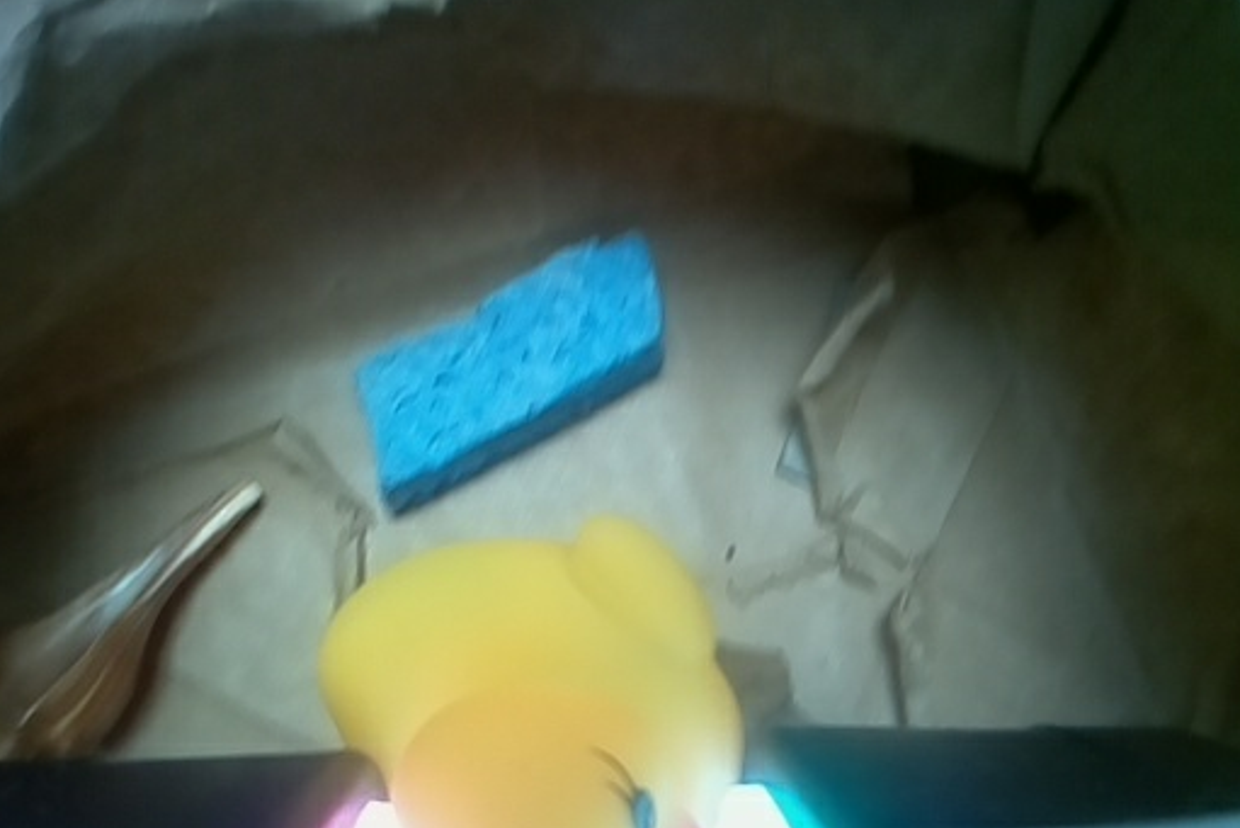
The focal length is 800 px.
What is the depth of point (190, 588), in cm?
17.1
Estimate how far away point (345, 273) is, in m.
0.173
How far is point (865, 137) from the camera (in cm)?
17.7
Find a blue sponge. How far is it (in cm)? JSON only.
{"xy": [561, 341], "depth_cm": 15.9}
